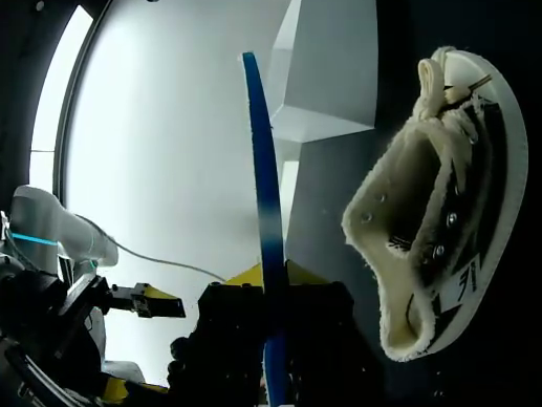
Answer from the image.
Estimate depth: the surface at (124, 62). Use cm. 118.7 cm
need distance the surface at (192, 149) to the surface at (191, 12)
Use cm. 116.0 cm
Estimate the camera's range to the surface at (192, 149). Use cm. 141.2 cm
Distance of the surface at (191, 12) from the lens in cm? 117.3 cm
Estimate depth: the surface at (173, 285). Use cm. 151.0 cm
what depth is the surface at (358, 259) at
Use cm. 30.2 cm
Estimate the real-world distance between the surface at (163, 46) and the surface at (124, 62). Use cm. 35.2 cm
